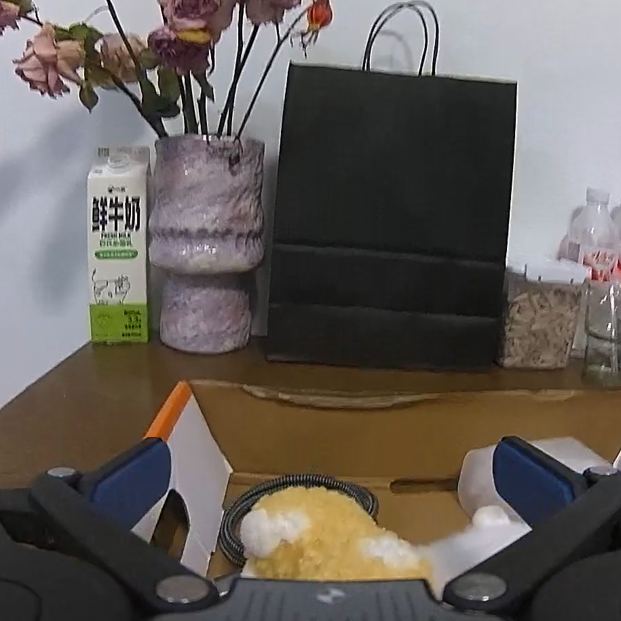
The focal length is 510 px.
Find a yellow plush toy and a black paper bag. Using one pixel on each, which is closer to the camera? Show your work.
Yellow plush toy: at (330, 531), depth ≈ 17.0 cm
Black paper bag: at (391, 215), depth ≈ 52.9 cm
Compare the depths: 17.0 < 52.9
Closer: yellow plush toy
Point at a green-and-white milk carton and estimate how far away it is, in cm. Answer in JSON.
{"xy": [118, 249], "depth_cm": 55.0}
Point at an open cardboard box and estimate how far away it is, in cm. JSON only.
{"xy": [405, 412], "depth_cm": 31.4}
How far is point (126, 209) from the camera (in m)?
0.541
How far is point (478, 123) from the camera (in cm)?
49.9
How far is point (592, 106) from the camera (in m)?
0.596
